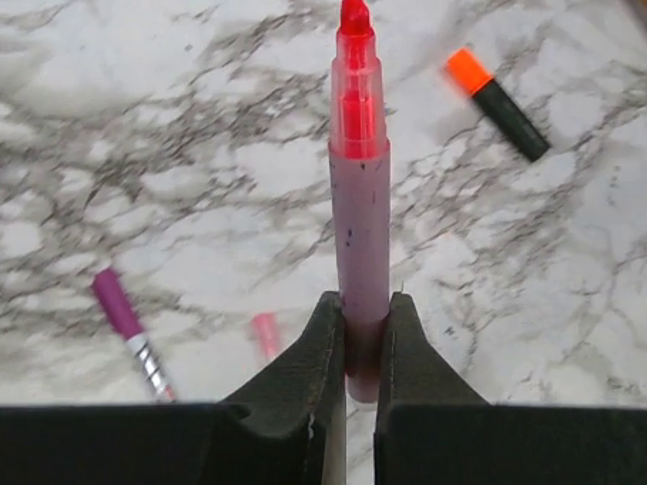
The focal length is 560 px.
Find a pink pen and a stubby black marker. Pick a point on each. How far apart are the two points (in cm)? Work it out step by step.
Pink pen: pixel (359, 146), depth ≈ 9.5 cm
Stubby black marker: pixel (465, 67), depth ≈ 44.7 cm
Difference in the image plane ≈ 13.3 cm
Depth difference = 44.7 − 9.5 = 35.2 cm
Total distance = √(difference in the image plane² + depth difference²) = √(13.3² + 35.2²) = 37.6 cm
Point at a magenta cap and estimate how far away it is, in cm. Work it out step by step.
Location: (106, 286)
Opposite edges: (100, 273), (130, 336)
Size in the image = √((130 − 100)² + (336 − 273)²) = 70 px
Real size ≈ 3.9 cm
Depth = focal length × real size ÷ size in the image = 560 × 3.9 ÷ 70 = 31.2 cm
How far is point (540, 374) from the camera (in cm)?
39.9
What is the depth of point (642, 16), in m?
0.571
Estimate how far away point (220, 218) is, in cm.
35.5
